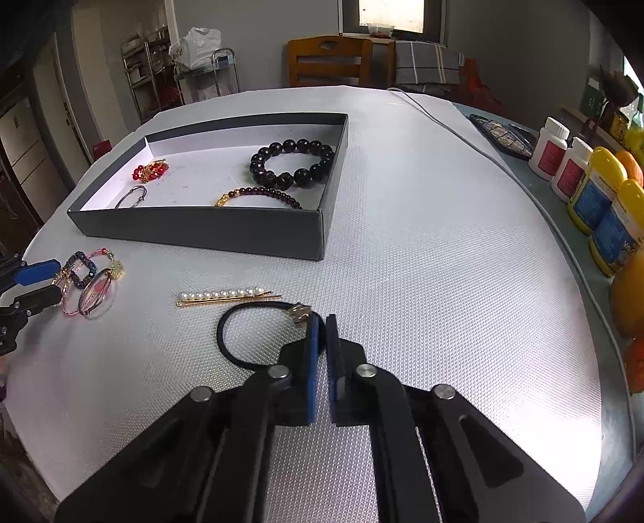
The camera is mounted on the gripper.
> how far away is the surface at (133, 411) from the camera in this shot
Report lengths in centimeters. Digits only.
9
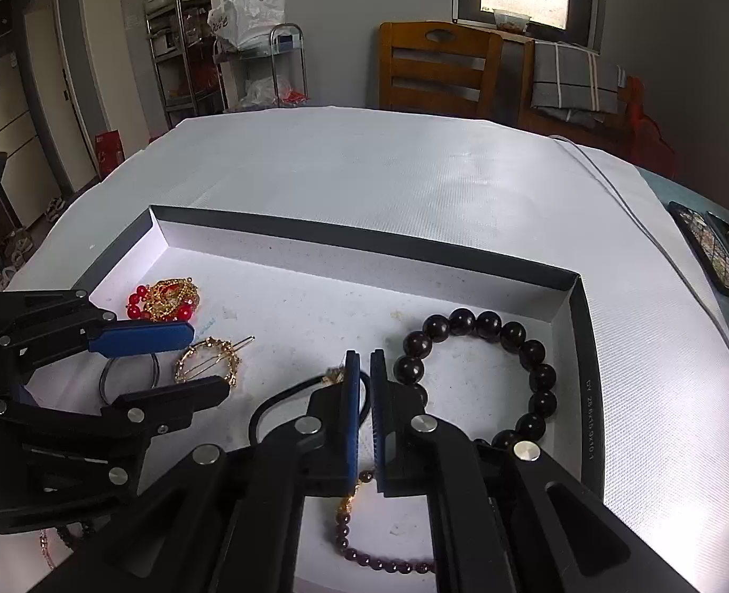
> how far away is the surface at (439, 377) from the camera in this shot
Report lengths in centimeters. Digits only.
16
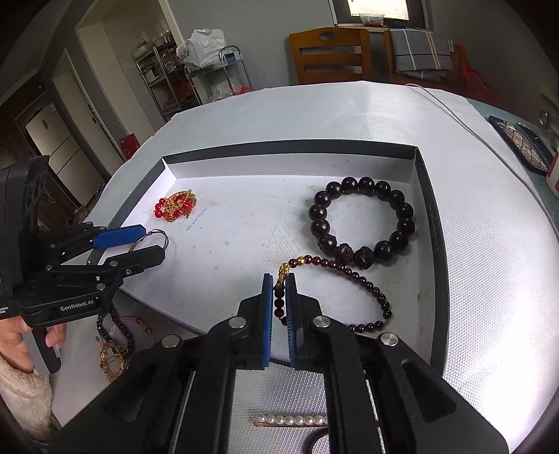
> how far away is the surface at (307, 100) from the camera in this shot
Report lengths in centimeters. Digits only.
35
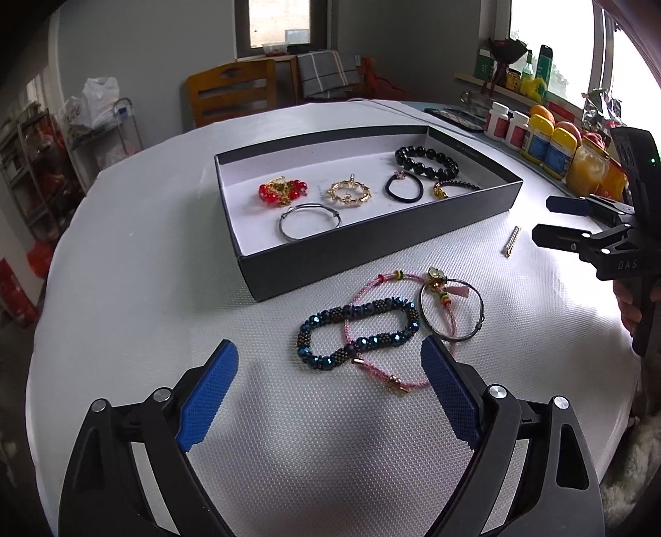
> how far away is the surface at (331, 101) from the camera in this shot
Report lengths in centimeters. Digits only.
103
